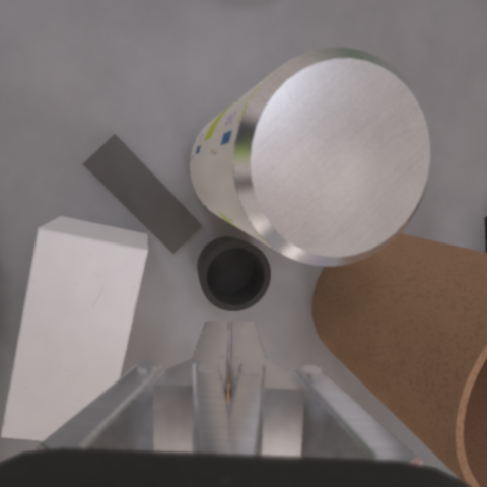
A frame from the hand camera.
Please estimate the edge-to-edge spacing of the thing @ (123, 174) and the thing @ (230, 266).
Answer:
Roughly 1 cm
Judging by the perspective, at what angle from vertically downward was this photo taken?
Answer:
Roughly 18°
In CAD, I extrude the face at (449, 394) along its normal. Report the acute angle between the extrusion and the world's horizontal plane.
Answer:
Roughly 0°
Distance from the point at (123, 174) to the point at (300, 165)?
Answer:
Roughly 13 cm
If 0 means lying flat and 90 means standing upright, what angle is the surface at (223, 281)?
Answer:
Roughly 0°
